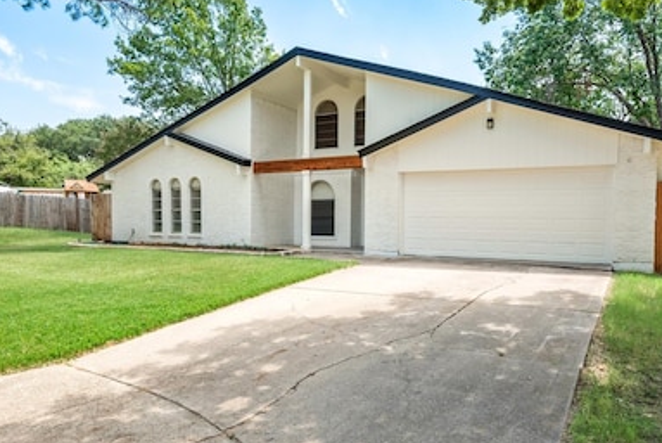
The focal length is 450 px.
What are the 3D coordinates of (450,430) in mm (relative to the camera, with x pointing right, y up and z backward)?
(745, -1276, -2879)

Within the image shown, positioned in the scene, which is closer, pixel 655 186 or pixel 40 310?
pixel 40 310

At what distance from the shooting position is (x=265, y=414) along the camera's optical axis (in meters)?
3.21

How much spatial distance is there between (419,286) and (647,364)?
3.81m

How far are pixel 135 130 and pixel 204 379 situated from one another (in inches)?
1331

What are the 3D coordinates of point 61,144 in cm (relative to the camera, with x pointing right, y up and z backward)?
(-3523, 1035, -6049)

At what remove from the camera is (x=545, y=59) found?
1717cm

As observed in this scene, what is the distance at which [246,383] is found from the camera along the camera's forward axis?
12.4 feet

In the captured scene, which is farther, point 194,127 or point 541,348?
point 194,127

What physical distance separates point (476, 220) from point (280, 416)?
28.1 feet

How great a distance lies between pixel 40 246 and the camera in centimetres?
1490

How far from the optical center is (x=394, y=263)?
1024 cm

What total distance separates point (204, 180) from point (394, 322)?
11060 millimetres

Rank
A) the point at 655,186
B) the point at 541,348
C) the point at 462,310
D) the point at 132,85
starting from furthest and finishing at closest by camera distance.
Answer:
the point at 132,85 > the point at 655,186 > the point at 462,310 > the point at 541,348

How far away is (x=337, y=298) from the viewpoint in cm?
673

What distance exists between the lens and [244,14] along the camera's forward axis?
27.1m

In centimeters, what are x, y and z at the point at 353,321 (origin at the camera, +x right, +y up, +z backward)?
(28, -116, -550)

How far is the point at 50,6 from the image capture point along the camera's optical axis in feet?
40.8

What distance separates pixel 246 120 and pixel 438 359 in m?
11.7

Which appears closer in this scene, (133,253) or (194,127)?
(133,253)

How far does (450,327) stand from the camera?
508cm

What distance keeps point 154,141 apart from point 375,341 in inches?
523

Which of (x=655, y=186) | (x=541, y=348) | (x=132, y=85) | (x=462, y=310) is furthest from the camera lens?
(x=132, y=85)
